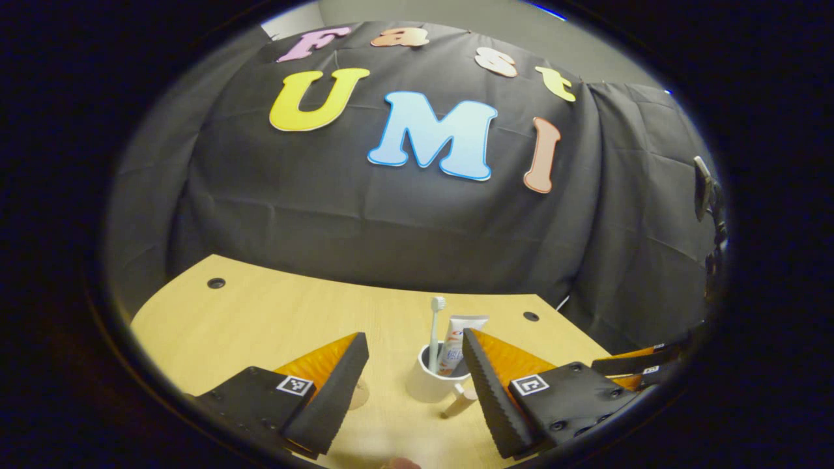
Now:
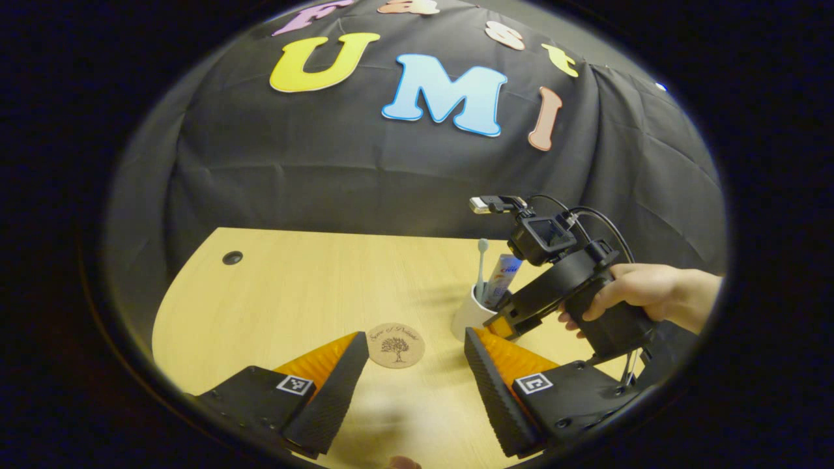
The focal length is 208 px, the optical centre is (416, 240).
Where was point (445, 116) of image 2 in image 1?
[431, 160]
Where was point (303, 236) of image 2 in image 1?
[283, 276]
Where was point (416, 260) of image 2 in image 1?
[386, 313]
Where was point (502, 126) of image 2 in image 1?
[492, 168]
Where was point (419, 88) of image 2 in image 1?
[405, 130]
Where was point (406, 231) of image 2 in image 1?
[391, 282]
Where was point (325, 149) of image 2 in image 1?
[312, 193]
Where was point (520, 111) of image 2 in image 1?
[512, 148]
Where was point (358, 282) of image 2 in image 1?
[316, 328]
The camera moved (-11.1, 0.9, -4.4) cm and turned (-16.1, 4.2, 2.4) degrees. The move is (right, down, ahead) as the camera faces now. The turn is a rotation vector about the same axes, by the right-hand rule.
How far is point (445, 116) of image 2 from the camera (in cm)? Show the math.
In image 1: (431, 160)
Lens distortion: too large to triangulate
Depth by eye ≈ 60.4 cm
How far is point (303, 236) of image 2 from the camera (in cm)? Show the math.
In image 1: (283, 276)
Lens distortion: too large to triangulate
Depth by eye ≈ 58.4 cm
